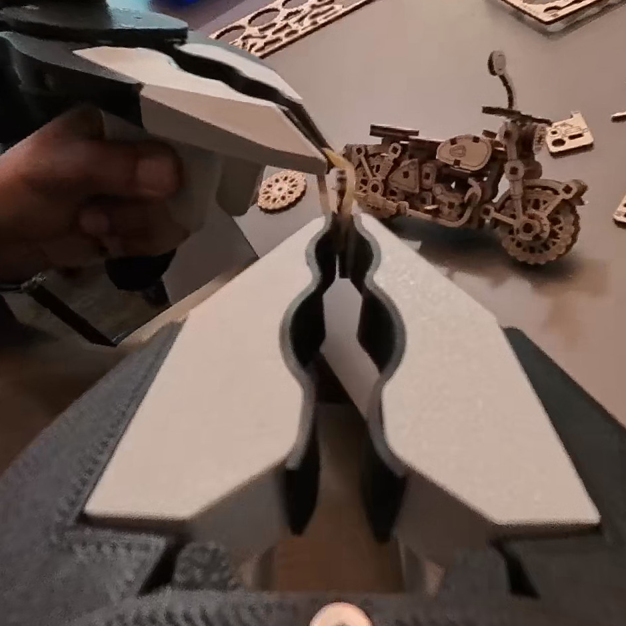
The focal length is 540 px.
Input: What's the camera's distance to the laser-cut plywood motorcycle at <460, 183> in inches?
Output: 9.8
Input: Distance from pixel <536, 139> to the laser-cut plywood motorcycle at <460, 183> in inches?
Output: 1.6
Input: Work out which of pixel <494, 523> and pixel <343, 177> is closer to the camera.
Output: pixel <494, 523>
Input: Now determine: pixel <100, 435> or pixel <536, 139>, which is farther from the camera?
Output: pixel <536, 139>
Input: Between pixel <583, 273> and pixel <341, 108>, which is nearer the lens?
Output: pixel <583, 273>
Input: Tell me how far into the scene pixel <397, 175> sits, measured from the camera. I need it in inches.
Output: 10.3
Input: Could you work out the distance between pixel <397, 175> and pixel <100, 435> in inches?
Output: 8.5
